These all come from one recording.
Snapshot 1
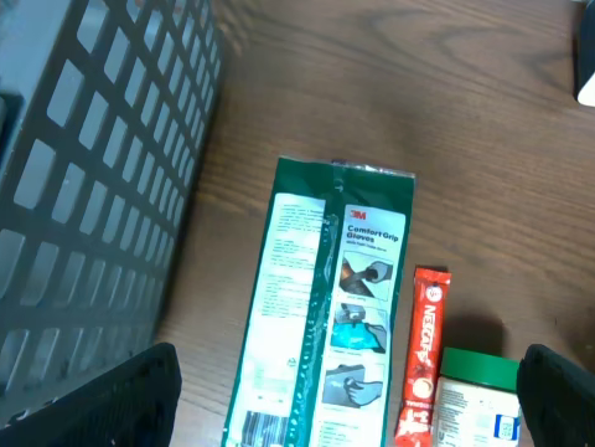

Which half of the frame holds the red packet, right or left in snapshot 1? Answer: right
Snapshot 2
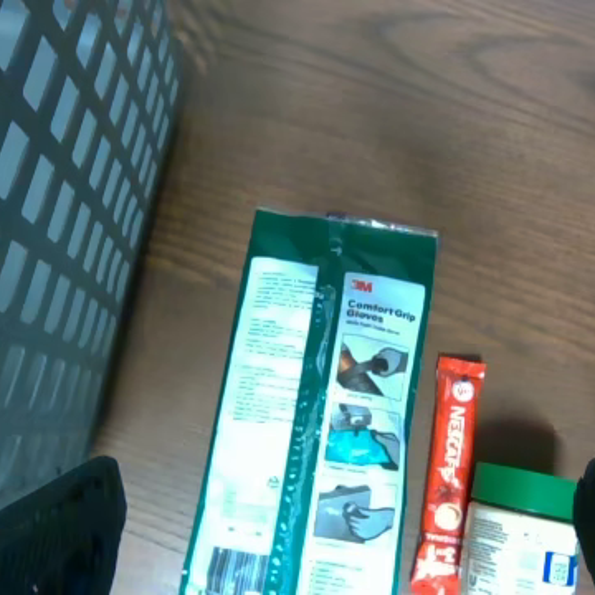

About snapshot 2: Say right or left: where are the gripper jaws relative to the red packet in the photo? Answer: left
